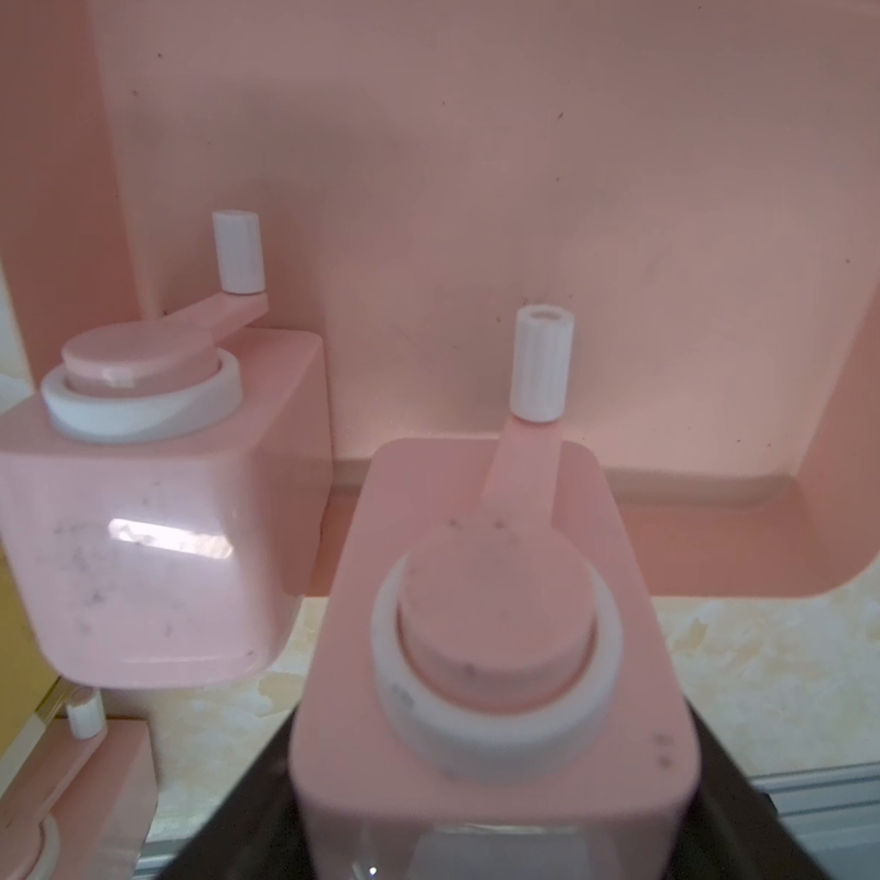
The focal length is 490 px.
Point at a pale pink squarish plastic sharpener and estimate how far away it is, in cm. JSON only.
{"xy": [155, 474], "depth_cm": 9.3}
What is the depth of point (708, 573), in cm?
18.9
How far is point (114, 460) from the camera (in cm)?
9.1
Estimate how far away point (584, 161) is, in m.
0.15
